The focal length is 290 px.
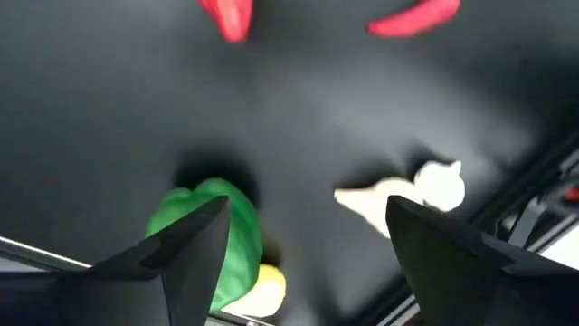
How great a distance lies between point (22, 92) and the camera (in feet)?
0.650

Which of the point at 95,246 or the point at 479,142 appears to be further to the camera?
the point at 95,246

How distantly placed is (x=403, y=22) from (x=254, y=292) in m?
0.229

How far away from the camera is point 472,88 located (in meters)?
0.202

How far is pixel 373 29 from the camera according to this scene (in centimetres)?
18.2

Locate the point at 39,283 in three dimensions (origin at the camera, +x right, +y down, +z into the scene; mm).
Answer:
(-29, 14, 34)

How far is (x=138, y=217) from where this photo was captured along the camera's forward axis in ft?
0.822

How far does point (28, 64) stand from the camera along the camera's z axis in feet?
0.621

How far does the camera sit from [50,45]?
0.184m

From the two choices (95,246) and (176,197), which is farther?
(95,246)

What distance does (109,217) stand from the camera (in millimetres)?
250

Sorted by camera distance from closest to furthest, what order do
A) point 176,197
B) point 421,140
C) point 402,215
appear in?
point 402,215
point 176,197
point 421,140

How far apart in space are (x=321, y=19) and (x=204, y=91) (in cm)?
9.0

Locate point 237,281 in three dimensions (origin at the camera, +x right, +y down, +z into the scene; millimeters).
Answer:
(-34, 81, 195)

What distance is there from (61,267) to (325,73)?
293mm

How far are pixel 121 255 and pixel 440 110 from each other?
0.701 ft

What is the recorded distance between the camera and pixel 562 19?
0.600 ft

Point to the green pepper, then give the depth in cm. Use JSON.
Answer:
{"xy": [241, 230], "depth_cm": 18.9}
